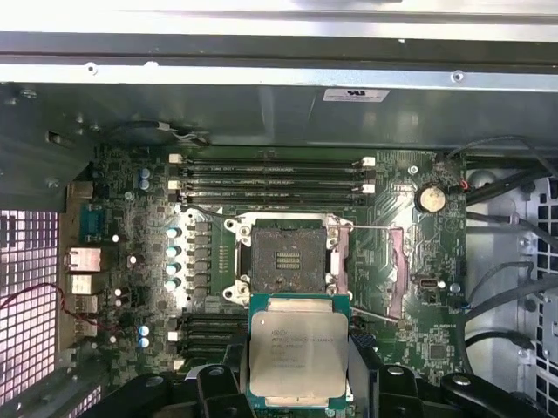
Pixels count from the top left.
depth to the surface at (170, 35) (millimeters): 129
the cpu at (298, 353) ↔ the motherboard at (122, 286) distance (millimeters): 184
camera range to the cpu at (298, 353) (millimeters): 151
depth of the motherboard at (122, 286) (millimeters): 277
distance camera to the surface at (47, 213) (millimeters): 232
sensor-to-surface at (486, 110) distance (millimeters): 177
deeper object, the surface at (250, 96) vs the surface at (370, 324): surface at (370, 324)
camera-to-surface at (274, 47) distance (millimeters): 129
